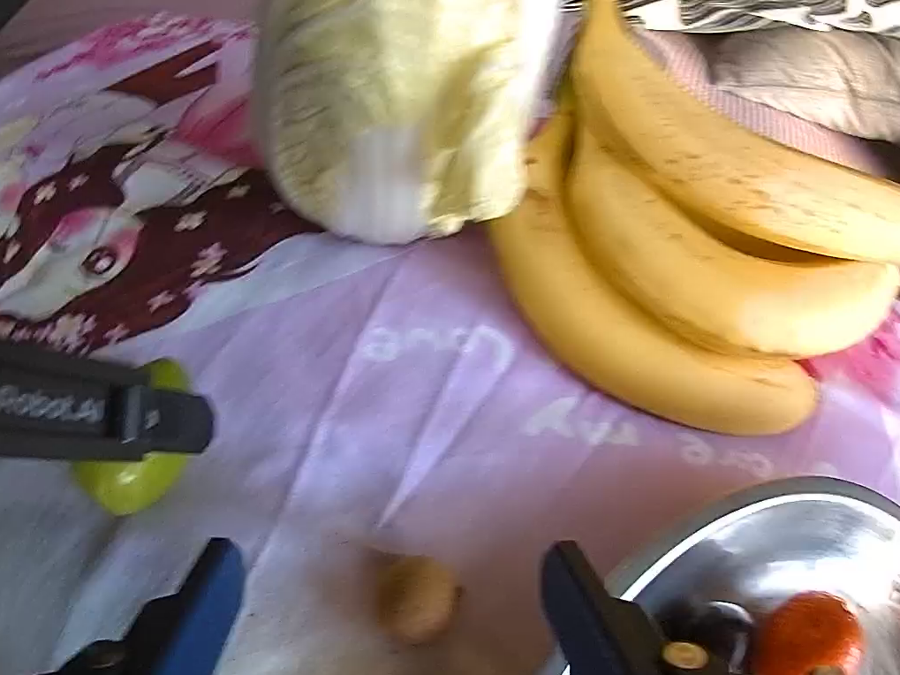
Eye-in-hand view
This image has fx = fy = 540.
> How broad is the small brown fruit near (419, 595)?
2 cm
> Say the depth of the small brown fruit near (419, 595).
14 cm
